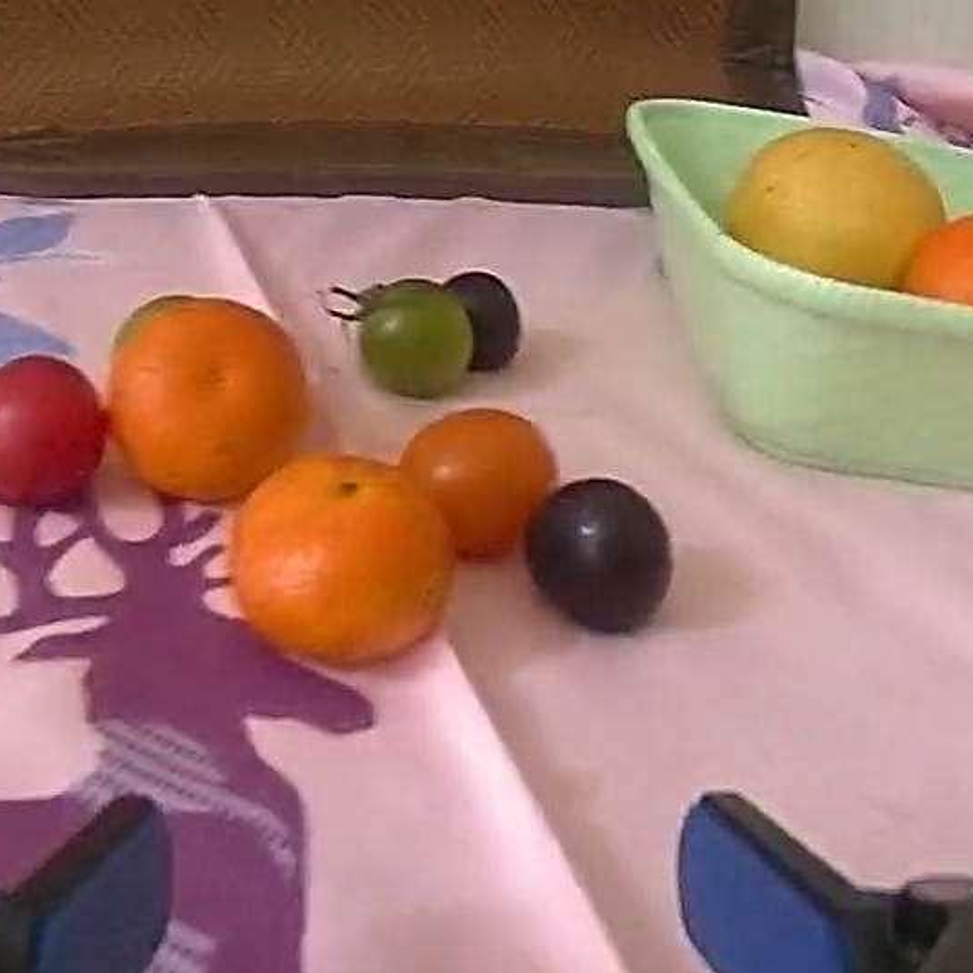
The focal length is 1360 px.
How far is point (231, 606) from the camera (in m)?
0.252
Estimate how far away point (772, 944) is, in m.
0.117
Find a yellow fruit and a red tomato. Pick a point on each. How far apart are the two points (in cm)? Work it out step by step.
Yellow fruit: pixel (835, 206), depth ≈ 35.5 cm
Red tomato: pixel (35, 428), depth ≈ 26.2 cm
Gap across the image ≈ 20.0 cm
Depth gap = 35.5 - 26.2 = 9.3 cm
Total distance = sqrt(gap across the image^2 + depth gap^2) = sqrt(20.0^2 + 9.3^2) = 22.1 cm
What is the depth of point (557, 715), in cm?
24.0
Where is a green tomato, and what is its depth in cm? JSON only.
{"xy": [417, 337], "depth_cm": 32.6}
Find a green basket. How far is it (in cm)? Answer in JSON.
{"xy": [944, 406], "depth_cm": 31.2}
